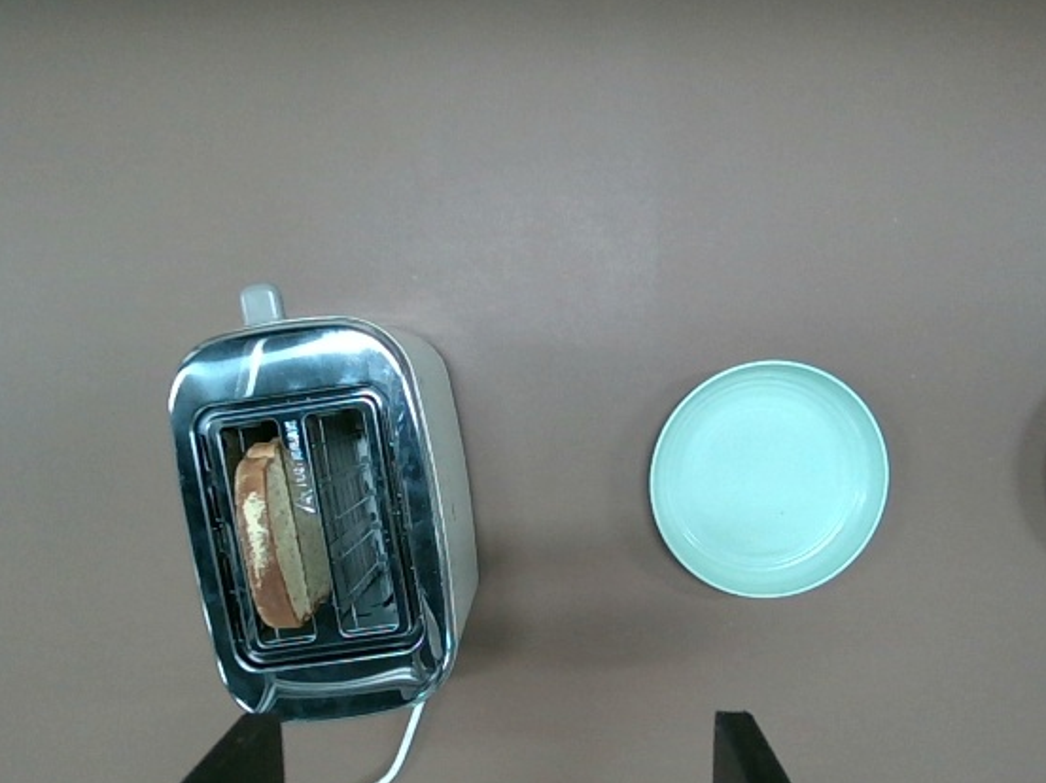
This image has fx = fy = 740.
Query: For my lab report, what is the width of the pale green plate, in centimeters? Answer in JSON.
Result: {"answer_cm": 19.7}
Query: What distance separates the pale green plate from the camera, in centimeters? Answer in JSON.
Result: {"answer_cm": 61.8}
